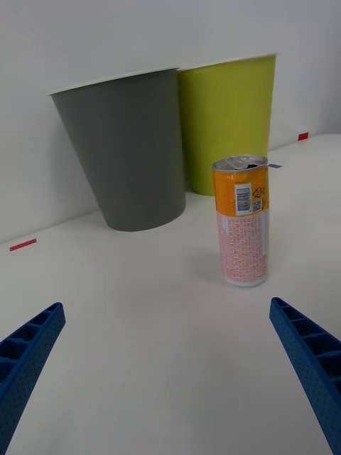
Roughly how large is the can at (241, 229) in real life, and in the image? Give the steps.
True size ≈ 13.5 cm
Endpoints: (239, 155), (243, 285)
Apparent size = sqrt((243 - 239)^2 + (285 - 155)^2) = 130 px
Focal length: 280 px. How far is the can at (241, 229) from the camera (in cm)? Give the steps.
Distance from the camera = focal length * true size / apparent size = 280 * 13.5 / 130 = 29.1 cm
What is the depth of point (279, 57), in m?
0.685
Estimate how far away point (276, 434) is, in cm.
17.4
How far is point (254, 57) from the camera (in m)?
0.426
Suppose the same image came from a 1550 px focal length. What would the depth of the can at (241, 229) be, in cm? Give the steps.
Distance from the camera = focal length * true size / apparent size = 1550 * 13.5 / 130 = 161.0 cm
